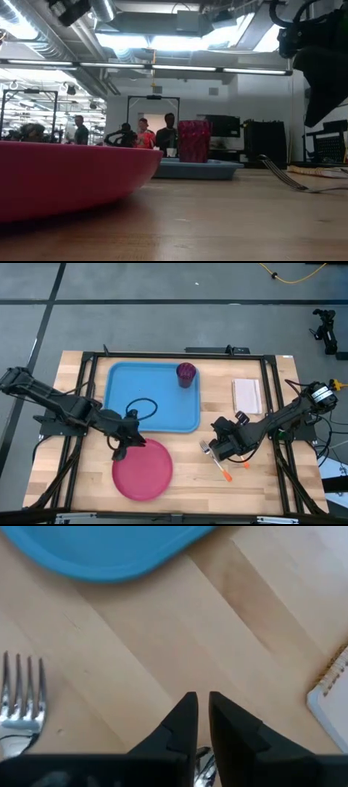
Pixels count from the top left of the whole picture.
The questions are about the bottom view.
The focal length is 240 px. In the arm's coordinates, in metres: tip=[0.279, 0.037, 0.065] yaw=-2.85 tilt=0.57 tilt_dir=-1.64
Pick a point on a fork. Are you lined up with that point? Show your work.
Fork: pixel (20, 712)
Where the gripper would land: (175, 702)
Error right in the image ≈ -0.102 m
Error up in the image ≈ -0.007 m
Image right, in the arm's axes = (cos(yaw), sin(yaw)) = (cos(-2.85), sin(-2.85)) = (-0.958, -0.287)
Image up, in the arm's axes = (-sin(yaw), cos(yaw)) = (0.287, -0.958)
Move = error right · image right + error up · image up = -0.102 · (-0.958, -0.287) + (-0.007) · (0.287, -0.958) = (0.096, 0.036) m
Goal = tip + move = (0.279, 0.037) + (0.096, 0.036) = (0.375, 0.073) m
Length of the move = √(0.096² + 0.036²) = 0.103 m
Lined up (within 0.02 m)? 0.103 ≥ 0.02, so no
